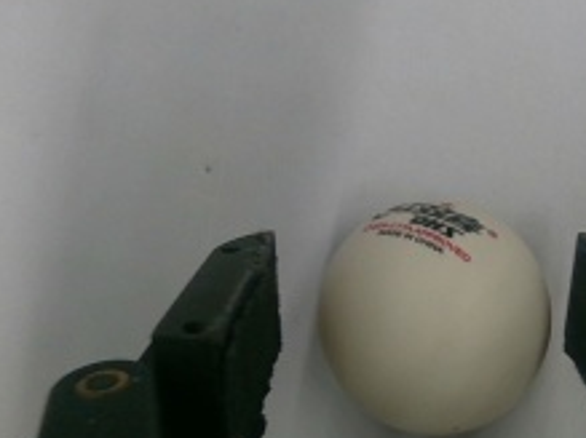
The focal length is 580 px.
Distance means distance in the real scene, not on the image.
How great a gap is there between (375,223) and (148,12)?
8.5 centimetres

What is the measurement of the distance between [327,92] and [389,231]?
5.7cm

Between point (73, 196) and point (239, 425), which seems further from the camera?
point (73, 196)

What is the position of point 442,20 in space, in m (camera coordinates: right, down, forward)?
(0.032, -0.042, 0.121)

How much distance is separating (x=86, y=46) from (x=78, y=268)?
0.05 m

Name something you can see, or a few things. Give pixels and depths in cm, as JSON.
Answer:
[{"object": "worktop", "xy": [49, 81], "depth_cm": 14.3}]

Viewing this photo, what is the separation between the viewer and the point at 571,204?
0.376 feet

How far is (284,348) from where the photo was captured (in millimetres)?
129

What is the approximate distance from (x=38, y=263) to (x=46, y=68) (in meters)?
0.04

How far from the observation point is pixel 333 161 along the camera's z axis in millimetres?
127

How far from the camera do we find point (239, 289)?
0.259ft

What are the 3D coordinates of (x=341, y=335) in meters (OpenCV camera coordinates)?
(0.007, 0.016, 0.080)

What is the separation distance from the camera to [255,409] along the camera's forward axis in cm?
8.2

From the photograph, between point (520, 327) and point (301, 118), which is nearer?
point (520, 327)

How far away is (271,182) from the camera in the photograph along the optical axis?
0.13 metres

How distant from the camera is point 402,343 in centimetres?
8.6

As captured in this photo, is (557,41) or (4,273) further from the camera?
(4,273)

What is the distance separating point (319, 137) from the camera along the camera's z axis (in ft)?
0.42
